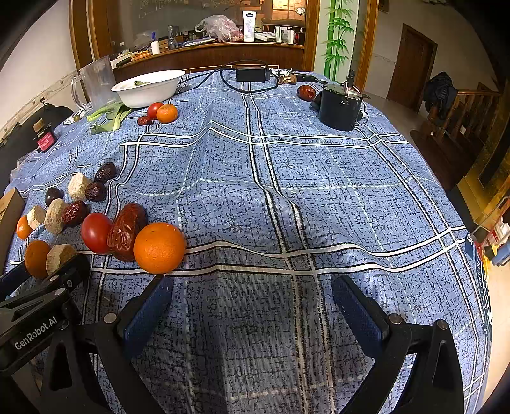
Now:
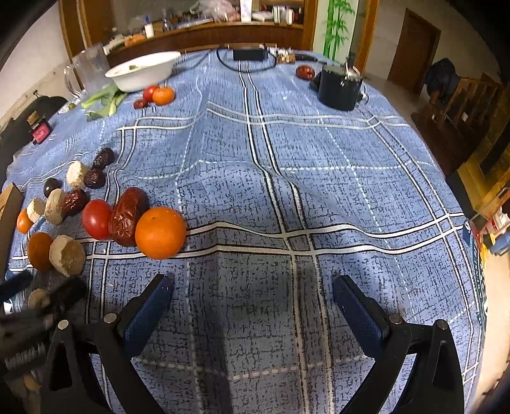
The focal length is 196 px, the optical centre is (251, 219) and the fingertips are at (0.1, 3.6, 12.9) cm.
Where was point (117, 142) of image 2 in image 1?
[120, 157]
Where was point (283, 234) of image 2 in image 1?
[284, 254]
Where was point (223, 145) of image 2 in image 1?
[225, 164]
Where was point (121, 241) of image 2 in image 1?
[119, 256]
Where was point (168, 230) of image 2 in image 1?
[168, 244]
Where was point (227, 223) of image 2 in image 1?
[227, 242]
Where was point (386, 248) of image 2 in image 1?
[389, 267]
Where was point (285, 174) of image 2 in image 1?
[286, 193]
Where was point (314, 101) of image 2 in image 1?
[315, 121]
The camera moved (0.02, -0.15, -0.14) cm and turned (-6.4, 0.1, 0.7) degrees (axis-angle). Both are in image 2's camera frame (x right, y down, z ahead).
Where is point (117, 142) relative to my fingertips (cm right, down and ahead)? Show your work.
Match in image 1: (120, 157)
Lens distortion: too large to triangulate
Depth ≈ 17.4 cm
Right of the camera ≈ -15.5 cm
Down from the camera ≈ -8.9 cm
From the fingertips = (right, down, depth) - fingertips = (-15.5, -8.9, 17.4) - (0.1, 3.6, 12.9) = (-15.6, -12.5, 4.5) cm
Between the fingers? no
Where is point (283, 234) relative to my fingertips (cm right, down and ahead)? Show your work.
Match in image 1: (284, 254)
Lens distortion: small
Corrected for the turn = (284, 254) rotated by (6.4, -0.1, -0.7) degrees = (283, 231)
Parallax in y = 231 - 234 = -3 px, too small to triangulate
Depth ≈ 13.0 cm
Right of the camera = (x - centre x) * depth / focal length = (283 - 251) * 13.0 / 196 = 2.1 cm
Down from the camera = (y - centre y) * depth / focal length = (234 - 219) * 13.0 / 196 = 1.0 cm
From the fingertips = (right, down, depth) - fingertips = (2.1, 1.0, 13.0) - (0.1, 3.6, 12.9) = (2.0, -2.6, 0.1) cm
Between the fingers? no
